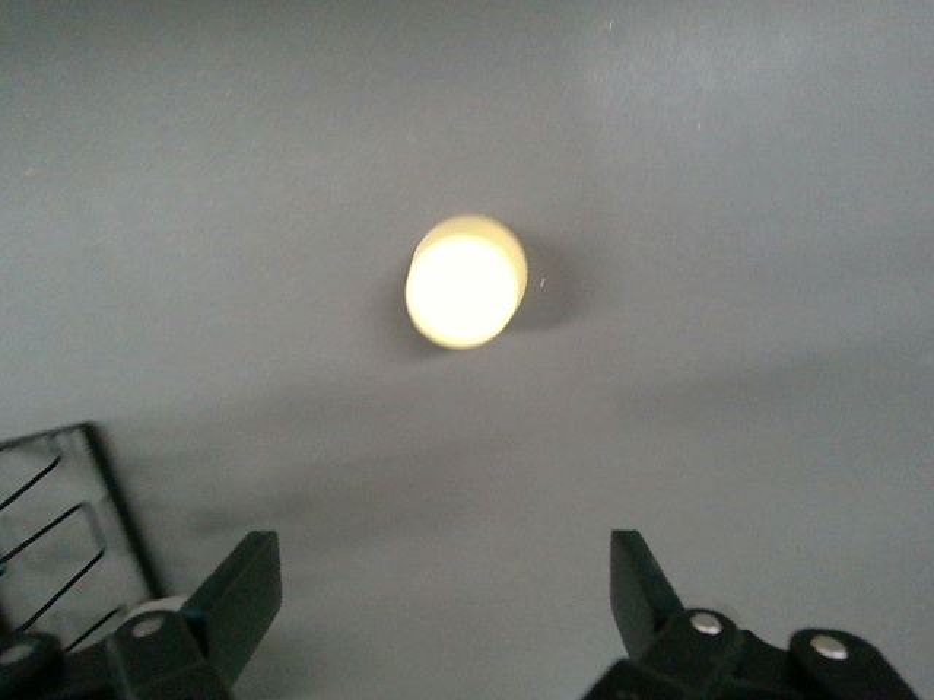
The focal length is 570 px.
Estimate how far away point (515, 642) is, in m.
0.438
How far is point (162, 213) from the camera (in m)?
0.364
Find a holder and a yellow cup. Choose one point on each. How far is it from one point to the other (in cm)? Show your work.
Holder: at (66, 527), depth ≈ 41.7 cm
Yellow cup: at (464, 282), depth ≈ 28.4 cm
Gap across the image ≈ 34.1 cm
Depth gap = 41.7 - 28.4 = 13.3 cm
Total distance = √(gap across the image² + depth gap²) = √(34.1² + 13.3²) = 36.6 cm
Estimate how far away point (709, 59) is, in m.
0.337
